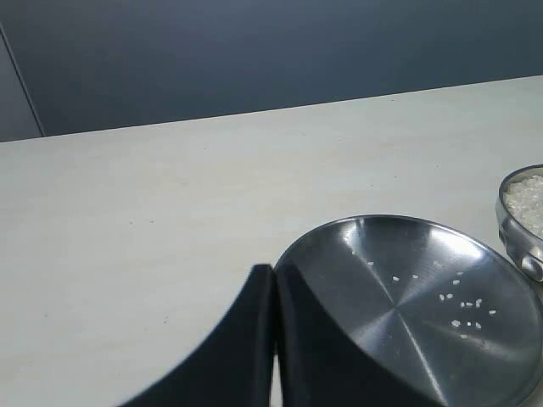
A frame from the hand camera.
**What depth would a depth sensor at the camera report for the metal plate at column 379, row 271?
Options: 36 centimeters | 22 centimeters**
36 centimeters

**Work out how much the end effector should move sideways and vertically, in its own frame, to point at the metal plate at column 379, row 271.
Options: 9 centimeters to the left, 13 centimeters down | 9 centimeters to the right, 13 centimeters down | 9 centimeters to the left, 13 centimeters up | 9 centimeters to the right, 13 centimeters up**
9 centimeters to the right, 13 centimeters down

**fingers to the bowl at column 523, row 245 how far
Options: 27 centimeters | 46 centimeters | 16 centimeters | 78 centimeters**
27 centimeters

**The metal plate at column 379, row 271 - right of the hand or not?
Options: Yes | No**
Yes

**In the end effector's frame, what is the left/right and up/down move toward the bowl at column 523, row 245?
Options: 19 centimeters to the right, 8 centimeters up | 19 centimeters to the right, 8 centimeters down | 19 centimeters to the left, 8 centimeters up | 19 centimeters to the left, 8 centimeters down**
19 centimeters to the right, 8 centimeters down

